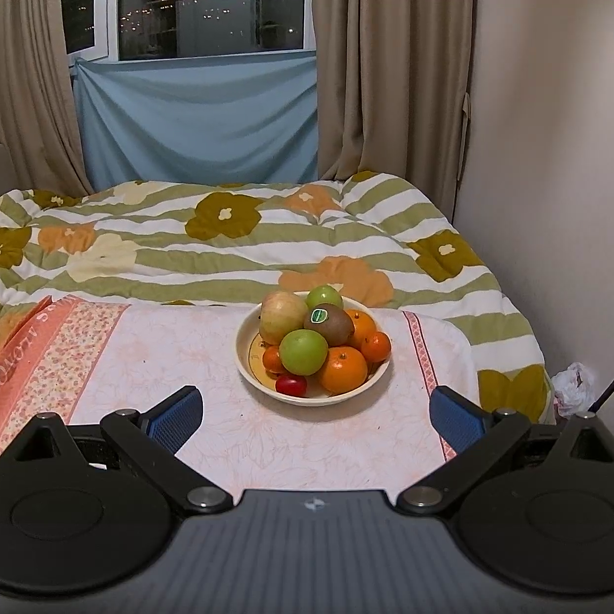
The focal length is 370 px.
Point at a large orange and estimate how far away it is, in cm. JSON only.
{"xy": [344, 370], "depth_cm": 40.8}
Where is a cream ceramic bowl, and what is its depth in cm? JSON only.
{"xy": [317, 396], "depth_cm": 42.4}
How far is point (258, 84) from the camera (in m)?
1.393
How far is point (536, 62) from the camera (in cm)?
80.6
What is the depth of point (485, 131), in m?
1.206
